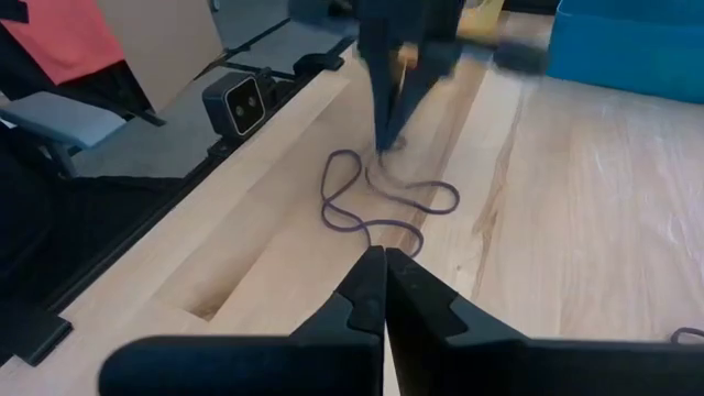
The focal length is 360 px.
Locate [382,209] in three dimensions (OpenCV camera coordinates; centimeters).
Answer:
(2.1, 0.7, 26.9)

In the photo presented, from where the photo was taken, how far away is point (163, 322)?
0.211 meters

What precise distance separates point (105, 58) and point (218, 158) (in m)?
1.895

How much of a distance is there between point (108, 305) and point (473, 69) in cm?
41.9

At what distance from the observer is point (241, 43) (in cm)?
256.5

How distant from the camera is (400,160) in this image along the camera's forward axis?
0.309 metres

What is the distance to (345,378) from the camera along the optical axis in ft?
0.116

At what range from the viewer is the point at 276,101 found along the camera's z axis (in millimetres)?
382

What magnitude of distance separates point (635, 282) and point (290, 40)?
270.3 cm

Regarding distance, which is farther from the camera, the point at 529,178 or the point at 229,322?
the point at 529,178

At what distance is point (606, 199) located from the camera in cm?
26.6

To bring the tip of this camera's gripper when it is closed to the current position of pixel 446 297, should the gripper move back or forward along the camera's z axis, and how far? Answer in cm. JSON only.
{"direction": "back", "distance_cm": 3.6}

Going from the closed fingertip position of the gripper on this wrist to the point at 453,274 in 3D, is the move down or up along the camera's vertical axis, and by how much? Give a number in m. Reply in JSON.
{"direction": "down", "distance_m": 0.029}

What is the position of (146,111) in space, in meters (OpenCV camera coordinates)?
(-1.163, -0.496, 1.976)

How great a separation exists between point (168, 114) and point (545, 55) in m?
2.048

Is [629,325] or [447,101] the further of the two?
[447,101]

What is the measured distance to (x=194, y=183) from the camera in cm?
29.9

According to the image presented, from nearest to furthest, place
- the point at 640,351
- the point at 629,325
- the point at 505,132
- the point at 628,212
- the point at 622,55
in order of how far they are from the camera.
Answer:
the point at 640,351 → the point at 629,325 → the point at 628,212 → the point at 505,132 → the point at 622,55

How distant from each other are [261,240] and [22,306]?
0.481 ft

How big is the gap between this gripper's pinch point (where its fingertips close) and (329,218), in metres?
0.158

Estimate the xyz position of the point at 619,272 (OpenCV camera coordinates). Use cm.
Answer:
(16.8, 4.5, 22.2)

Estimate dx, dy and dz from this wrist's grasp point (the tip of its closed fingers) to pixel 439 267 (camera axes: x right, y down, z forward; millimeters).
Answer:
(44, 25, 122)

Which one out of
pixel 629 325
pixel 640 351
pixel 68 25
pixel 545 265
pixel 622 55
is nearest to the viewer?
pixel 640 351

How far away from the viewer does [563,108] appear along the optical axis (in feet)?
1.167

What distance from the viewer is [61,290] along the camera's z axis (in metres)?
0.227

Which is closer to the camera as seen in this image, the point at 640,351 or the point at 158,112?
the point at 640,351

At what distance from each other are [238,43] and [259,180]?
2.647 m
